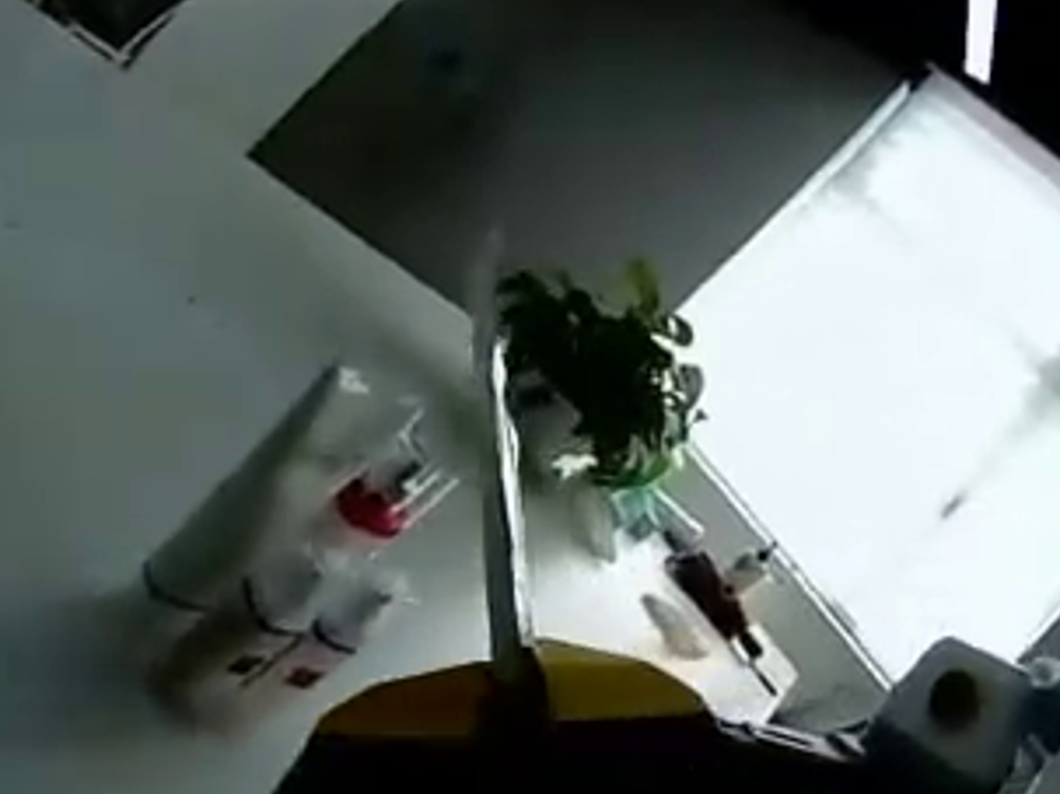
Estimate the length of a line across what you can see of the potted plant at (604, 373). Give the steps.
True span ≈ 30.8 cm
Edges: (594, 293), (619, 488)
Span in pixels = √((619 - 594)² + (488 - 293)²) = 197 px
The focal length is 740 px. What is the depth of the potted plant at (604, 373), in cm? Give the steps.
Distance from the camera = focal length × true span / span in pixels = 740 × 30.8 / 197 = 115.7 cm
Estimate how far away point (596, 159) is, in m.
3.032
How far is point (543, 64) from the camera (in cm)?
332.0
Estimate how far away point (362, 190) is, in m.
3.512
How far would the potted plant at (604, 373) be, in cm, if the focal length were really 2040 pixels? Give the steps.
Distance from the camera = focal length × true span / span in pixels = 2040 × 30.8 / 197 = 318.9 cm
